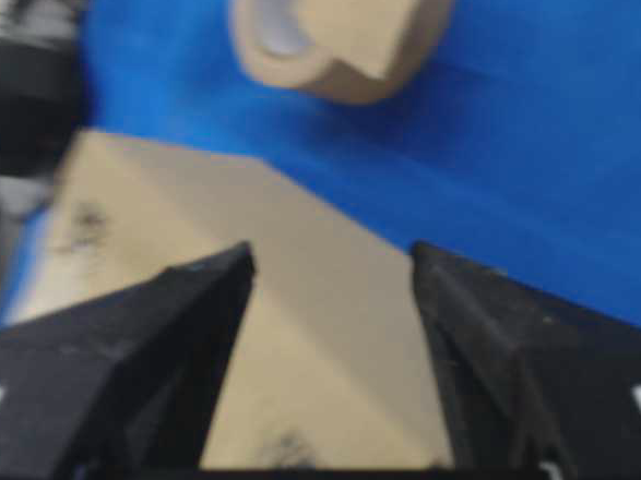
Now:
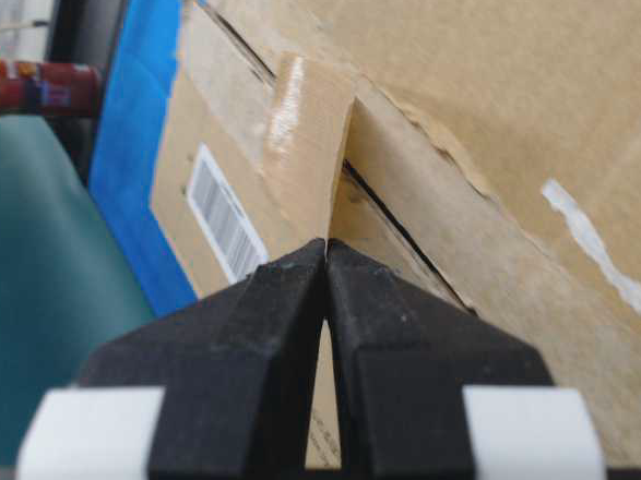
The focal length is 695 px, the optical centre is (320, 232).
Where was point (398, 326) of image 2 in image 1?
on the gripper
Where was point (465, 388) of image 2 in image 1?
on the gripper
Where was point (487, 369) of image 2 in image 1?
on the gripper
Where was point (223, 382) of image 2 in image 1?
on the gripper
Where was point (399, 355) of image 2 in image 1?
on the gripper
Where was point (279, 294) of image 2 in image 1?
on the gripper
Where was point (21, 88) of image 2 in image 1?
out of view
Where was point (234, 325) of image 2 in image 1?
on the gripper
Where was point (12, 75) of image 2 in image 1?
out of view
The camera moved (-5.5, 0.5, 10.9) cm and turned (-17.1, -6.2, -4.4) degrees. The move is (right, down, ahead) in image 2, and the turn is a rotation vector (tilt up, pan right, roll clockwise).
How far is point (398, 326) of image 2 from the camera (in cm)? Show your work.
In image 1: it moves with the camera, so can't triangulate
Depth by eye ≈ 8.6 cm
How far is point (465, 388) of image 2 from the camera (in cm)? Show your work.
In image 1: it moves with the camera, so can't triangulate
Depth by eye ≈ 7.0 cm
